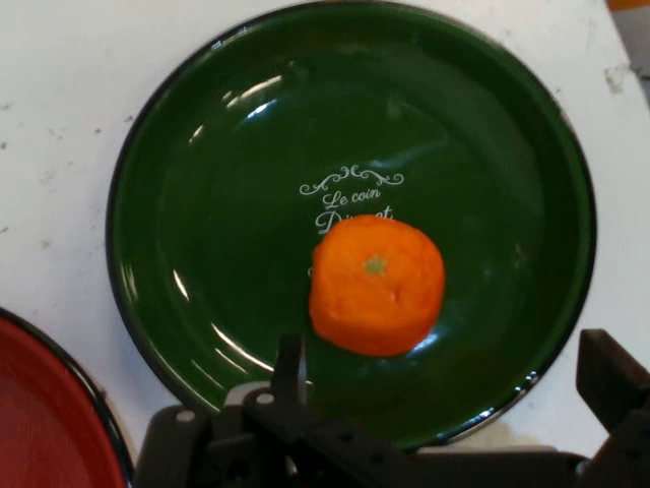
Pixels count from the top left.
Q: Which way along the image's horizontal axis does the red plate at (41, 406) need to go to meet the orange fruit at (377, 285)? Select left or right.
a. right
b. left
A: a.
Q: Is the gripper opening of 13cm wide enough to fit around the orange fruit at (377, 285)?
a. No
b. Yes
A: b.
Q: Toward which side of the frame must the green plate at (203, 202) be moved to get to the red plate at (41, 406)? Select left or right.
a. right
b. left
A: b.
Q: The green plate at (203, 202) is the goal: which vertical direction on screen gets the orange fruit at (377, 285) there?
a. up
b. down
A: a.
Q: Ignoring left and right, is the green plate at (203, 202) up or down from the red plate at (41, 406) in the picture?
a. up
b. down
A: a.
